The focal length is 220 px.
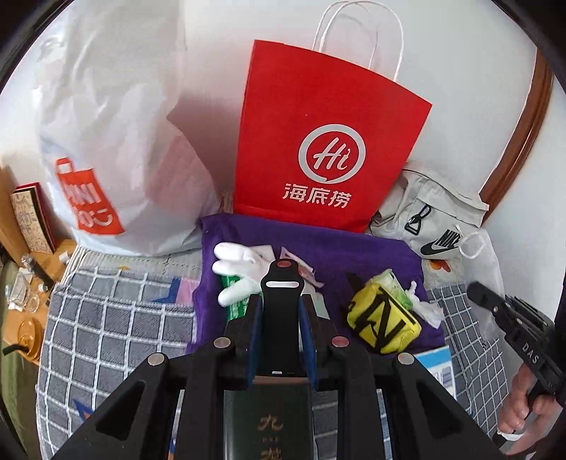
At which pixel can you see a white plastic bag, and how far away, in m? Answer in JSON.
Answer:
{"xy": [117, 124], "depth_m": 0.112}

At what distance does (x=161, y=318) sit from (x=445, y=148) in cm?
62.3

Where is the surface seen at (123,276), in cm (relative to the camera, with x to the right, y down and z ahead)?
(-21.1, 4.1, 23.7)

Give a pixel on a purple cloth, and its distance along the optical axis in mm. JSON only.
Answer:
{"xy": [353, 255], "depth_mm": 347}

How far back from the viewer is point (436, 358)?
0.649ft

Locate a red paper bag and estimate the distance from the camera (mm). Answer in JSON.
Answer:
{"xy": [318, 141], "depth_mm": 226}

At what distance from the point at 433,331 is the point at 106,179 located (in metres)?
0.441

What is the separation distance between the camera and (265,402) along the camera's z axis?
0.147 meters

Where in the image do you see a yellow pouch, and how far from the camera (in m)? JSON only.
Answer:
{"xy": [383, 318], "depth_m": 0.258}

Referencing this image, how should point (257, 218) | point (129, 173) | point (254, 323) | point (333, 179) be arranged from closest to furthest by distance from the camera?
point (254, 323)
point (129, 173)
point (333, 179)
point (257, 218)

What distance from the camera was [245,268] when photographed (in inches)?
9.05

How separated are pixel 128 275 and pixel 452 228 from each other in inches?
22.31

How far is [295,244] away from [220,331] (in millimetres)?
171

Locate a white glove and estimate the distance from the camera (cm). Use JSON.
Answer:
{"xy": [235, 272], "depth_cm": 22.6}

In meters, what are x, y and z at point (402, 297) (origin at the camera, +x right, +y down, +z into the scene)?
(0.189, 0.079, 0.291)

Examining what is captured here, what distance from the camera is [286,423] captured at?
0.137 metres

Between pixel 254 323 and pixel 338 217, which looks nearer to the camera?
pixel 254 323

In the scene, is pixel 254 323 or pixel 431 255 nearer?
pixel 254 323

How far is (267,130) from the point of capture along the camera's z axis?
0.707 feet

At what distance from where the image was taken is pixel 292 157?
0.244 metres

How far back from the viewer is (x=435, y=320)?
25.3 cm

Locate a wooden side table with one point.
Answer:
[21,247]

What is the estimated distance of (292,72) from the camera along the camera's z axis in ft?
0.535
